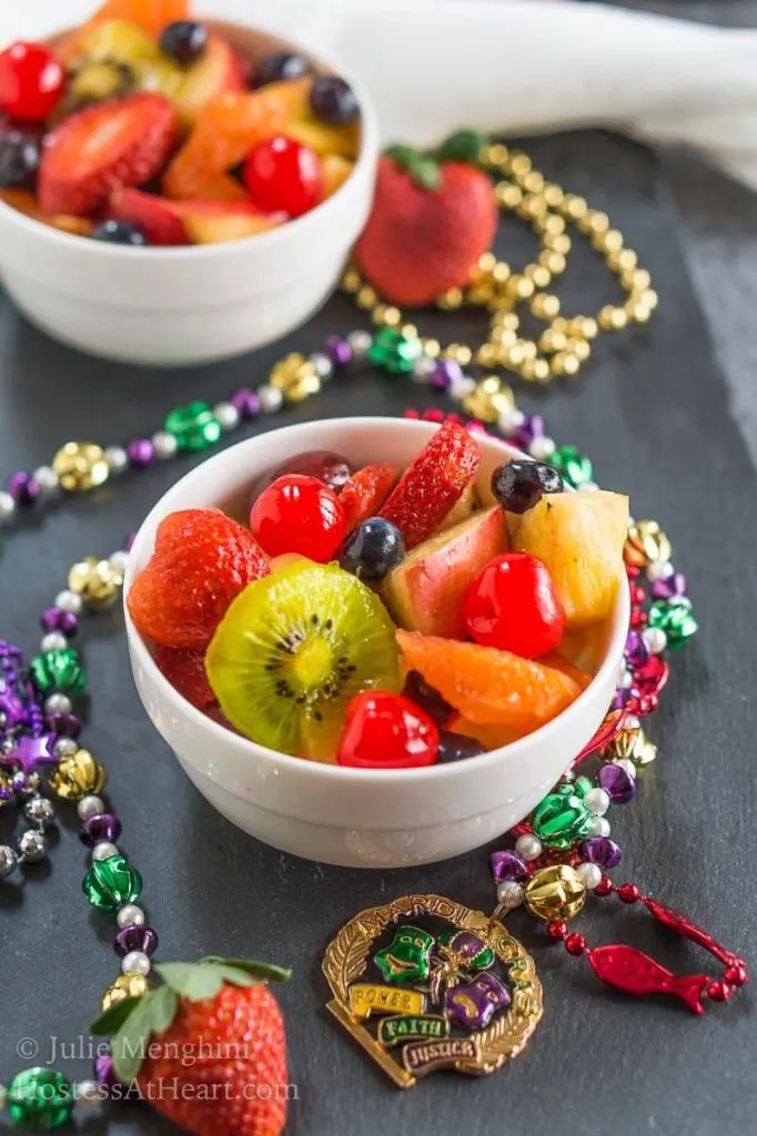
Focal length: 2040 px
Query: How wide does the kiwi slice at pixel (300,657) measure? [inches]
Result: 1.6
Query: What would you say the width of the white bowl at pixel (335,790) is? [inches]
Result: 4.0
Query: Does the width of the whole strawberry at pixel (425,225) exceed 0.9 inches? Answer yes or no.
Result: yes
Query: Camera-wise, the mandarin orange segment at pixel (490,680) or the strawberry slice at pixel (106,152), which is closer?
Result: mandarin orange segment
